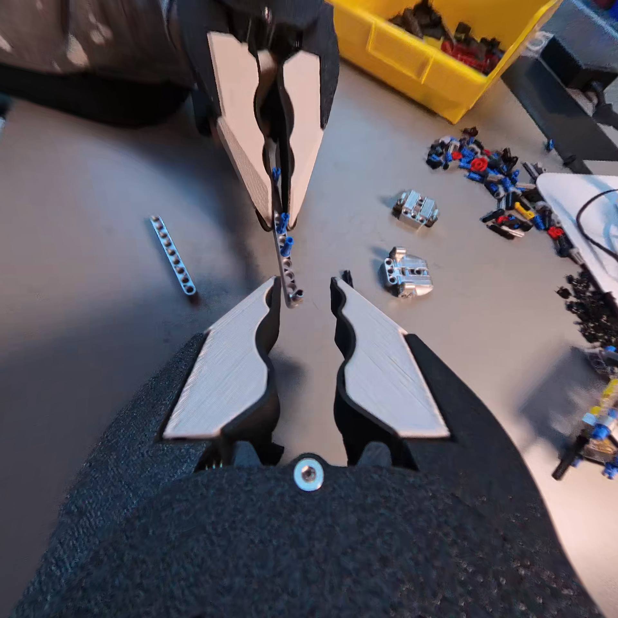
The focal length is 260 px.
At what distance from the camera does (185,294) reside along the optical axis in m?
0.178

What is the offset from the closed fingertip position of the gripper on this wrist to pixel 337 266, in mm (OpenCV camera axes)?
(23, -20, 55)

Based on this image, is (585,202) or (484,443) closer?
(484,443)

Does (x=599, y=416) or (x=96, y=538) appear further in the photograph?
(x=599, y=416)

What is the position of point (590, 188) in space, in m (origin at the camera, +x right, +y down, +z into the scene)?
(0.325, -0.139, 0.299)

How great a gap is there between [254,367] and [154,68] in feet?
0.958

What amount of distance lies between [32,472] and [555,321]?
0.363 metres

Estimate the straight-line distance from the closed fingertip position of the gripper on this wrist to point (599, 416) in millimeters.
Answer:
193

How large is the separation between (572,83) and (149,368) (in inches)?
26.96

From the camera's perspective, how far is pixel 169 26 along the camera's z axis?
19.2cm

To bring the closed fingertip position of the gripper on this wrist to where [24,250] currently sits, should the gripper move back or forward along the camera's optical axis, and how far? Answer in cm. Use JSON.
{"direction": "forward", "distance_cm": 2.0}

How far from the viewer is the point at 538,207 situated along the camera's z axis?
27.1 cm

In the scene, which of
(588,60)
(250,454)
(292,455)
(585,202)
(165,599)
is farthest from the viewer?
(588,60)

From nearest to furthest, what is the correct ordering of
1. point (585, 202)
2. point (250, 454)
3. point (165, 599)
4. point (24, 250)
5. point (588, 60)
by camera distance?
1. point (165, 599)
2. point (250, 454)
3. point (24, 250)
4. point (585, 202)
5. point (588, 60)

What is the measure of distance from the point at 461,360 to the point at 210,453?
0.188m

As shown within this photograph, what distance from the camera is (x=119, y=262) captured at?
0.591 feet

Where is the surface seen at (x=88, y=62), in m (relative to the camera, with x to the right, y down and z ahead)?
(-0.184, -0.206, 0.216)

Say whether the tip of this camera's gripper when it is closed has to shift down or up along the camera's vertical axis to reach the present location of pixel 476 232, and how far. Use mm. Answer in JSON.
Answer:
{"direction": "up", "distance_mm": 58}

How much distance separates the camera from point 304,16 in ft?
0.492

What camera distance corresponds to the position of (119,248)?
0.604 ft

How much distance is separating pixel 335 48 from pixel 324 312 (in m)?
0.168

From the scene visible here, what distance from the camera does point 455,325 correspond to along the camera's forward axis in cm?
20.2

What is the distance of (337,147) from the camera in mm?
267

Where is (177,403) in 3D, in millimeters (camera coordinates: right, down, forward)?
(-35, 26, 70)

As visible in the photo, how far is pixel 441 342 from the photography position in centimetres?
19.5

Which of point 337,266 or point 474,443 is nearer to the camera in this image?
point 474,443

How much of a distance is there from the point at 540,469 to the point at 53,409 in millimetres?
294
